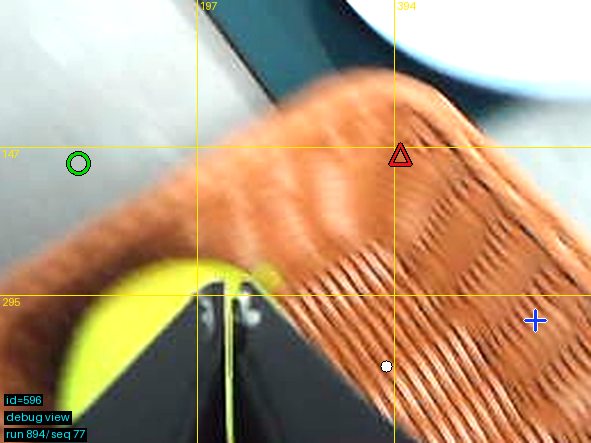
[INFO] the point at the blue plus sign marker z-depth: 36.4 centimetres
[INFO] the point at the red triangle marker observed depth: 38.7 centimetres
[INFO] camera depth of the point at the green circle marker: 43.9 centimetres
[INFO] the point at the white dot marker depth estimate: 38.6 centimetres
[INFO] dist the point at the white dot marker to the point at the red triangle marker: 7.7 centimetres
